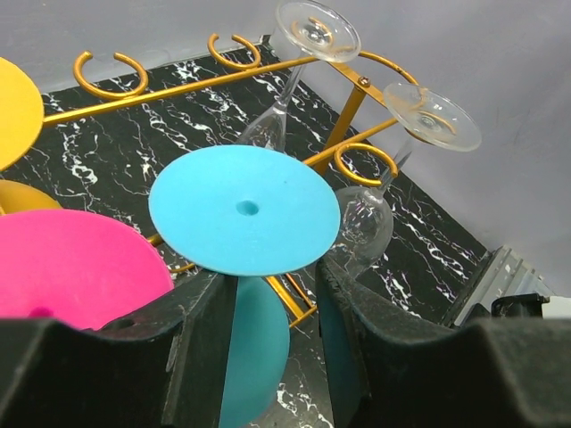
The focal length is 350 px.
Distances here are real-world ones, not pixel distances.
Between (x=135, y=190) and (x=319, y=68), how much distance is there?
54.0 centimetres

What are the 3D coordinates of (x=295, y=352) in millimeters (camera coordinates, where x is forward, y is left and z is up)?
(462, -22, -180)

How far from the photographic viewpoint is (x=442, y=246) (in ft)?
2.194

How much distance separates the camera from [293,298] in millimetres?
505

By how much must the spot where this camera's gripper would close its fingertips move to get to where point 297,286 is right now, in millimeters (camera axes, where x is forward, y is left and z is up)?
(366, -29, -84)

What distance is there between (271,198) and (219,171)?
26 mm

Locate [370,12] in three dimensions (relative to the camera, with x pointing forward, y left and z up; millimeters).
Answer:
(695, -184, 408)

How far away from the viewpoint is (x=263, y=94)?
0.754m

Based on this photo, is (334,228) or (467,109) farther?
(467,109)

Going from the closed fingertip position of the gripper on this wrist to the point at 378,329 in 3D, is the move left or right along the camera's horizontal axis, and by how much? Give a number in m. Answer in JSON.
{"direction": "right", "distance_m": 0.022}

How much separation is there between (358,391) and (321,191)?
9.1 cm

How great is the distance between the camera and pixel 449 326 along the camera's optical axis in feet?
1.851

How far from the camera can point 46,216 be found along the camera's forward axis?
0.392ft

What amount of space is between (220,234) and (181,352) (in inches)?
2.45

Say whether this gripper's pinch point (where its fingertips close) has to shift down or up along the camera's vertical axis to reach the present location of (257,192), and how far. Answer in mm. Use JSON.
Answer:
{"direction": "up", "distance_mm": 29}

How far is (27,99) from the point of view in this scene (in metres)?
0.141

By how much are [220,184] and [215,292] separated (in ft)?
0.178

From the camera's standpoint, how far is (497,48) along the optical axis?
57.1cm

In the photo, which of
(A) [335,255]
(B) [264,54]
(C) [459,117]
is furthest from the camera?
(B) [264,54]

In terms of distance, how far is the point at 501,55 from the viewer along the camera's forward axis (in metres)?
0.571

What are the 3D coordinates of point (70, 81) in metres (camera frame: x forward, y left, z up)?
(0.595, 0.360, 0.232)

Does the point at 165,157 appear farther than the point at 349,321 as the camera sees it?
Yes

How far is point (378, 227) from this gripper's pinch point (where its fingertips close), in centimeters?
15.8

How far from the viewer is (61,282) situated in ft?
0.349

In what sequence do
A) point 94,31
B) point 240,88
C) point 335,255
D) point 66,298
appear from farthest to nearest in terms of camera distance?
point 240,88 → point 94,31 → point 335,255 → point 66,298

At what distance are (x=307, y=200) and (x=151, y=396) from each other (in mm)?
99

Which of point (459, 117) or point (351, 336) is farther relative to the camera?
point (459, 117)
